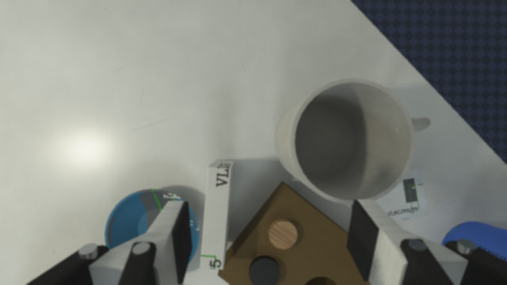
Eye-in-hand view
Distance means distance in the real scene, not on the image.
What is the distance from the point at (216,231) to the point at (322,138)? 14.6 cm
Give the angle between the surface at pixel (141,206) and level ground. 38°
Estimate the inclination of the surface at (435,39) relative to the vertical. 90°
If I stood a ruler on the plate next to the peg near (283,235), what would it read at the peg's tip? 0.7 cm
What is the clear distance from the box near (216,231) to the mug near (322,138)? 4.6 cm
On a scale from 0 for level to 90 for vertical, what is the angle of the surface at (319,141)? 0°
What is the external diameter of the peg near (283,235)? 2.6 cm
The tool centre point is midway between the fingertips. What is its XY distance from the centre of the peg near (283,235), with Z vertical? 6.1 cm
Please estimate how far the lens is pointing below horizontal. 88°
